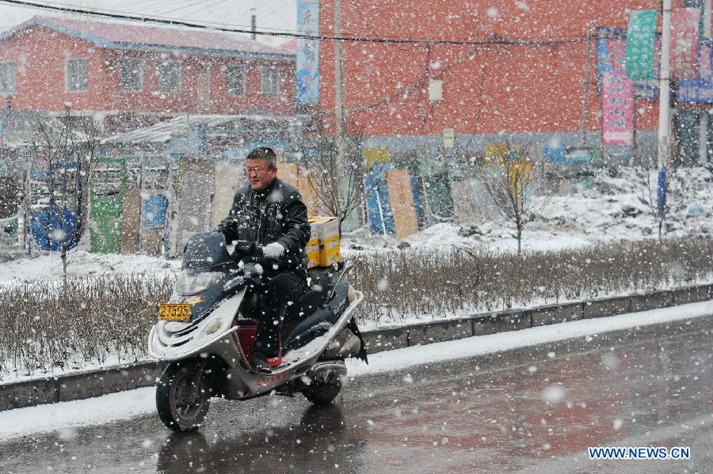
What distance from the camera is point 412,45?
42.1 m

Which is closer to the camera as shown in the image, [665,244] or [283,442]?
[283,442]

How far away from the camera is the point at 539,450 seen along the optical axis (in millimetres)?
6516

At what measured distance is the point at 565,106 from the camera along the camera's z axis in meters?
39.4

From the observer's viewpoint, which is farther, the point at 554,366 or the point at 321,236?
the point at 554,366

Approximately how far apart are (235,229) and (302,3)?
37910 mm

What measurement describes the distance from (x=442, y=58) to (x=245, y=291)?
117 ft

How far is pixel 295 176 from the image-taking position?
23.3 meters

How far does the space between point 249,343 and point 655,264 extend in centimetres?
1016

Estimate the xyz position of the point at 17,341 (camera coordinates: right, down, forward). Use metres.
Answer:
(-3.16, 0.97, 9.06)

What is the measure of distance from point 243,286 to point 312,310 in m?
1.03

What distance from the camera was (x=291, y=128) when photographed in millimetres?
41188

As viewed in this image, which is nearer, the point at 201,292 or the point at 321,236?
the point at 201,292

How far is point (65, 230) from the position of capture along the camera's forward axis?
14500 mm

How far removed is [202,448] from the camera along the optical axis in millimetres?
6730

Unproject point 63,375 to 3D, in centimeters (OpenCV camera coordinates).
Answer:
(-245, 116, 815)

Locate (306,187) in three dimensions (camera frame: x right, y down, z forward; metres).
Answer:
(-1.22, -1.21, 23.50)

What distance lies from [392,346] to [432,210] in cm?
1573

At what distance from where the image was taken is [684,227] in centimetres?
2645

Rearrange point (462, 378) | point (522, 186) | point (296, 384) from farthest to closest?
point (522, 186) → point (462, 378) → point (296, 384)

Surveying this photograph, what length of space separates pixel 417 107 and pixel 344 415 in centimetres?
3509

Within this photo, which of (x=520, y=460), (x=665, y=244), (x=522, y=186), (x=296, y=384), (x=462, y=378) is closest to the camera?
(x=520, y=460)

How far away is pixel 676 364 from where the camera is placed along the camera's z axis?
9836mm
